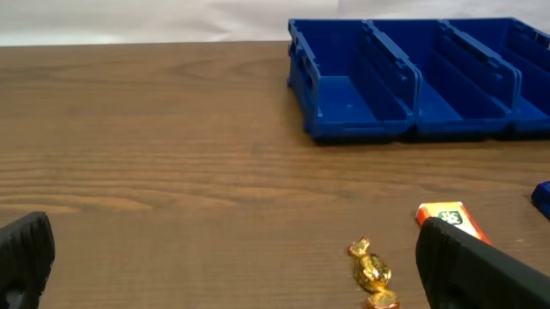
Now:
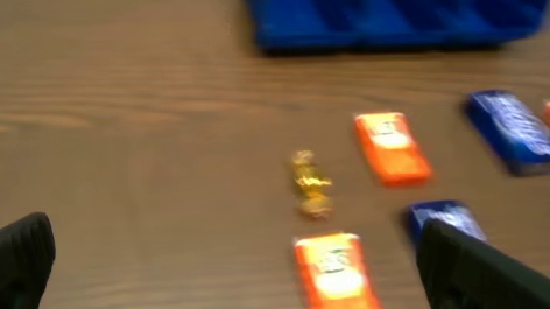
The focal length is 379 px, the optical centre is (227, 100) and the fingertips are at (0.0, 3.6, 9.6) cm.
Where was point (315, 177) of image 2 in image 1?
[374, 269]
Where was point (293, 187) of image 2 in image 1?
[355, 279]
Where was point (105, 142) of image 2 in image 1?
[163, 226]
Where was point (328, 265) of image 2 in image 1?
out of view
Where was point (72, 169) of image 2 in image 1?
[132, 252]
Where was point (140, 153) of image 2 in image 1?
[197, 238]
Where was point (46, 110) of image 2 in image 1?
[109, 193]
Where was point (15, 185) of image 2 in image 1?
[77, 266]
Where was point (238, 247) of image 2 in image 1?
out of view
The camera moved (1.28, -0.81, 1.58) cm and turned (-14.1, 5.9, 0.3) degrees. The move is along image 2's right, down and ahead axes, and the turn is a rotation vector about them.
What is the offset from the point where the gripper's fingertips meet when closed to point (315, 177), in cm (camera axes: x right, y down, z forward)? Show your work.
Match in image 1: (374, 269)
Lens distortion: small
Corrected for the turn = (374, 269) rotated by (14.1, -5.9, -0.3) degrees = (322, 162)
Disparity in y = 162 - 177 = -15 px
Pixels from centre = 162 - 100 = 62 px
Depth = (focal length · move down - pixels from centre · move ahead) / disparity = (379 · (-0.81) - 62 · 1.58) / (-15) = (-306.99 - 97.96) / (-15) = -404.95 / (-15) = 27.0 cm
Right of the camera = (x - centre x) · depth / focal length = (315 - 227) · 27.0 / 379 = 6.3 cm
Down from the camera = (y - centre y) · depth / focal length = (177 - 100) · 27.0 / 379 = 5.5 cm
From the fingertips = (right, down, depth) - fingertips = (6.3, 5.5, 27.0) - (0.0, 3.6, 9.6) = (6.3, 1.9, 17.4) cm
Is that point where the fingertips would close? no
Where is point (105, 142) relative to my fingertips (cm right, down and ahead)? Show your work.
Match in image 1: (163, 226)
Lens distortion: small
Corrected for the turn = (163, 226) rotated by (14.1, -5.9, -0.3) degrees = (126, 130)
Disparity in x = 126 - 105 = 21 px
Pixels from centre = 126 - 227 = -101 px
Depth = (focal length · move right - pixels from centre · move ahead) / disparity = (379 · 1.28 - (-101) · 1.58) / 21 = (485.12 - (-159.58)) / 21 = 644.7 / 21 = 30.7 cm
Right of the camera = (x - centre x) · depth / focal length = (105 - 227) · 30.7 / 379 = -9.9 cm
Down from the camera = (y - centre y) · depth / focal length = (142 - 100) · 30.7 / 379 = 3.4 cm
From the fingertips = (right, down, depth) - fingertips = (-9.9, 3.4, 30.7) - (0.0, 3.6, 9.6) = (-9.9, -0.2, 21.1) cm
Is that point where the fingertips would close? no
